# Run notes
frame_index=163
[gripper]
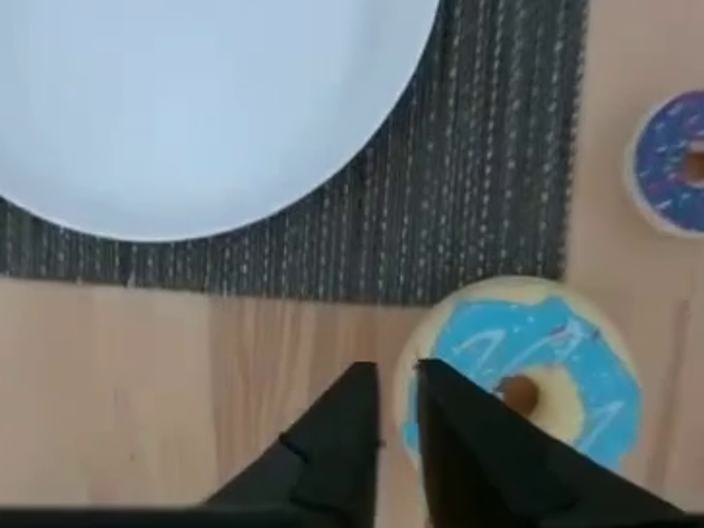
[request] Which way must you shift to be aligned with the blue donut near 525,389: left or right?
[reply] It's right for the blue donut near 525,389.
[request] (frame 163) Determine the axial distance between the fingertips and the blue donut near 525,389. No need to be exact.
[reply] Around 9 centimetres forward.
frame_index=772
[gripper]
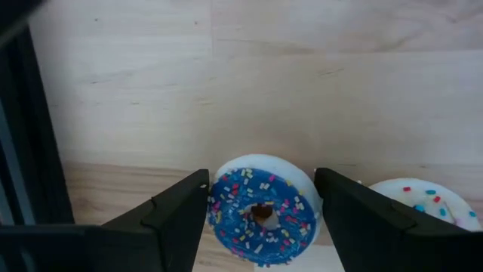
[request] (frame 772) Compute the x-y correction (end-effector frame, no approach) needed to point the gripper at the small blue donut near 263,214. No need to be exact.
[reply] The move is 0 centimetres left and 1 centimetre down.
